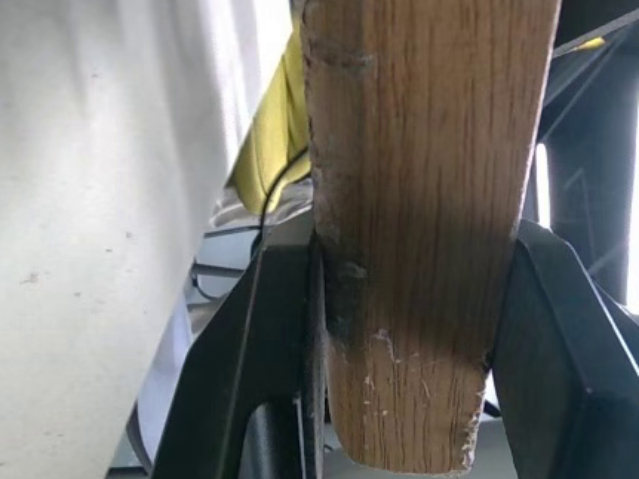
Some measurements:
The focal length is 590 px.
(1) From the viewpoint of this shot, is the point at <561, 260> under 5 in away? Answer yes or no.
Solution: Yes
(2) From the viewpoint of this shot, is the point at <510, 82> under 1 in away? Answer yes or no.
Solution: No
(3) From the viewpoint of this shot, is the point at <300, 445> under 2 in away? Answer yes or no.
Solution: No
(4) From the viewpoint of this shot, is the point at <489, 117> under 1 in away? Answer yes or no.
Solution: No
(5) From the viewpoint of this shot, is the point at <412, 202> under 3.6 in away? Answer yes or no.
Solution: Yes
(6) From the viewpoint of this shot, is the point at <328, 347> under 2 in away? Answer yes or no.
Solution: No
